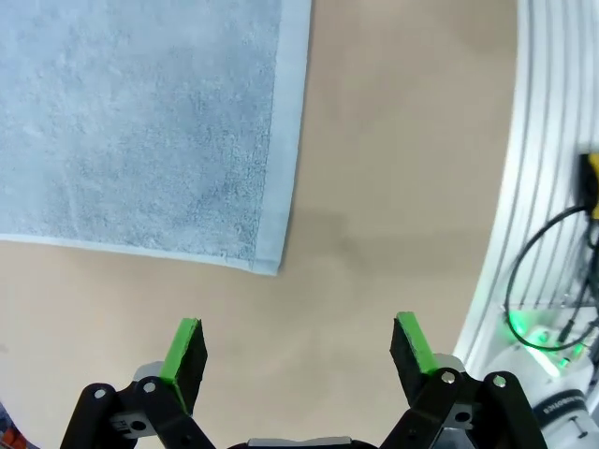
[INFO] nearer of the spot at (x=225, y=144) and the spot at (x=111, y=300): the spot at (x=225, y=144)
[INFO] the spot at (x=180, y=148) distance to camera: 0.206 metres
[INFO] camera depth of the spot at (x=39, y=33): 0.175 metres
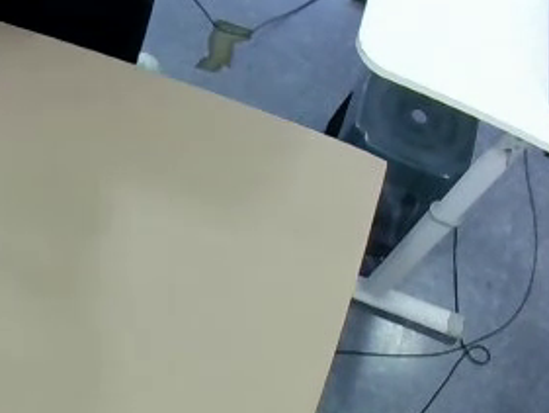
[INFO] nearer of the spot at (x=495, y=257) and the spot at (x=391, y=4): the spot at (x=391, y=4)
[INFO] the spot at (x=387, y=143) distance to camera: 1.420 metres
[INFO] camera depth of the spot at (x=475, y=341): 1.754 metres
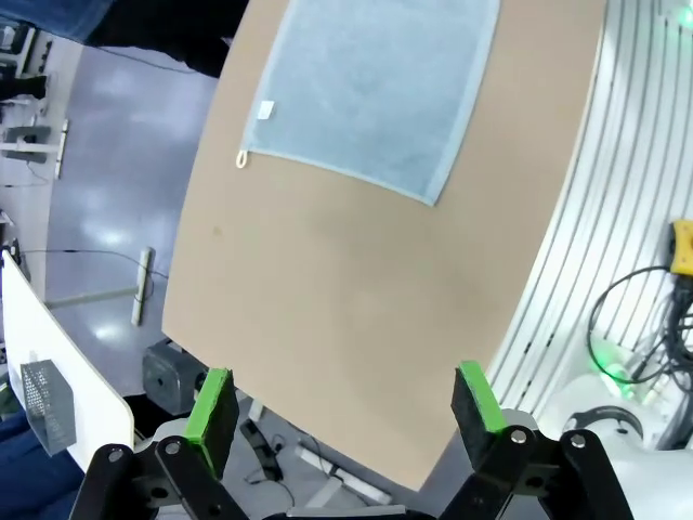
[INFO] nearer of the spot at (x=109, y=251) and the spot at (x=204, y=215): the spot at (x=204, y=215)
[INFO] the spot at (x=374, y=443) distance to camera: 0.579 metres
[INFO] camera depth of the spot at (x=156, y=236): 2.026 metres
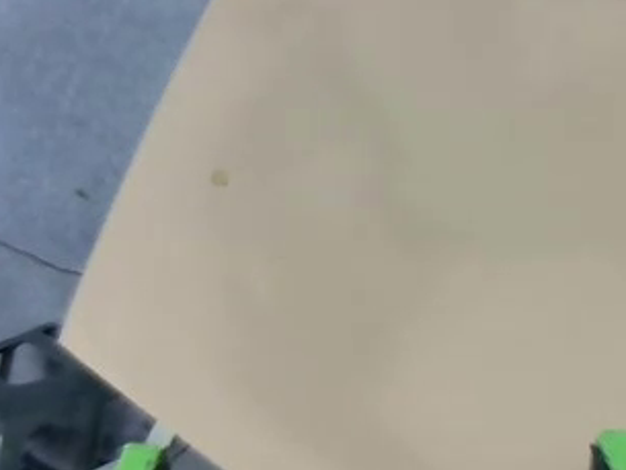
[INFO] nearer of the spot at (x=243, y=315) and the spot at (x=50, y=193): the spot at (x=243, y=315)
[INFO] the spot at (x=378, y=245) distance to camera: 0.678 metres
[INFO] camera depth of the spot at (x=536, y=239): 0.627 metres
